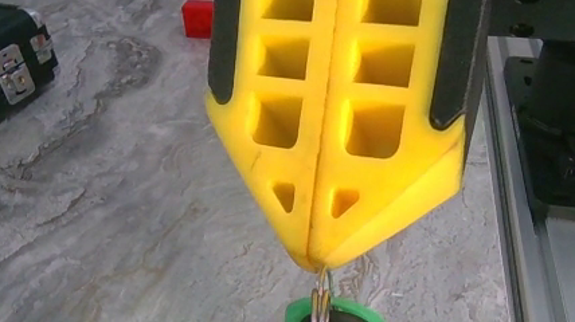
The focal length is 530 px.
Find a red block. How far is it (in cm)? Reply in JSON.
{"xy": [198, 11], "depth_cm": 50.6}
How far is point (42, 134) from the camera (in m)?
0.401
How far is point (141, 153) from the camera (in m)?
0.382
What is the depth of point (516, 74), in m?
0.450
